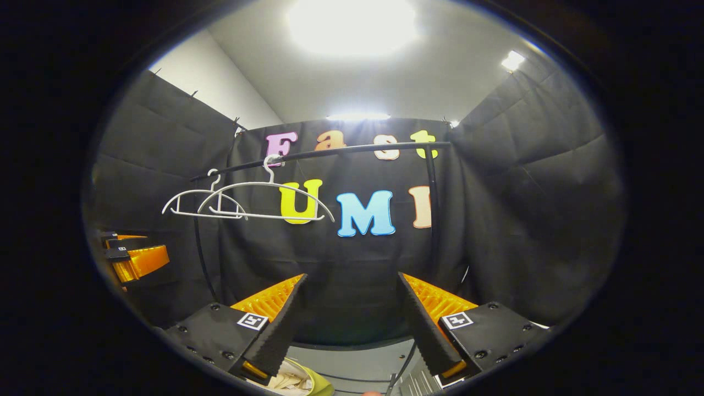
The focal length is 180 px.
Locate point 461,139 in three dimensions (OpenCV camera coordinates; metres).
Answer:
(0.786, -0.515, 1.037)

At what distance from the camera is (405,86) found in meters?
2.016

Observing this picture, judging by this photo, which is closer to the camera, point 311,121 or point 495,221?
point 495,221

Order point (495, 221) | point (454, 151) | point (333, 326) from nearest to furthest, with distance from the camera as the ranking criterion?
point (495, 221) < point (333, 326) < point (454, 151)

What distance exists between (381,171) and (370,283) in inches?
31.56

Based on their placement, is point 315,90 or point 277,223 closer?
point 277,223

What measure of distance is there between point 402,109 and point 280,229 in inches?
112.54

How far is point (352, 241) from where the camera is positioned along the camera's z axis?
101.5 centimetres

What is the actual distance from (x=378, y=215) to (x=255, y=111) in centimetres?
265.3

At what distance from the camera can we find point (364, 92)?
7.307ft

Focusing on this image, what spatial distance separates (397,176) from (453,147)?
573 millimetres

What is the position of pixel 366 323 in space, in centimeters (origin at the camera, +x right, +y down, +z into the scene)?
(8.1, 87.3, 86.8)

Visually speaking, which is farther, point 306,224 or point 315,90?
point 315,90

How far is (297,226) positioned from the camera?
1048 millimetres

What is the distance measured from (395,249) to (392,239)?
0.236 feet

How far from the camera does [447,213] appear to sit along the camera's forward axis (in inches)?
40.47

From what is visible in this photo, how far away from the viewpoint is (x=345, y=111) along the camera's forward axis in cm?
272.7

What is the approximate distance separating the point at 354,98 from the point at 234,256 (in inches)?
111.38

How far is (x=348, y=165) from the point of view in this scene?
114.1cm

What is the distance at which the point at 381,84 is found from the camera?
2.037m

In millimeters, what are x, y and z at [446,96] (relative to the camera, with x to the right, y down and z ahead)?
(1490, -1922, 2046)

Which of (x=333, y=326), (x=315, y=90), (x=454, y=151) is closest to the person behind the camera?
(x=333, y=326)

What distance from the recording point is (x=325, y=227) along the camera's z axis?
104.3 centimetres
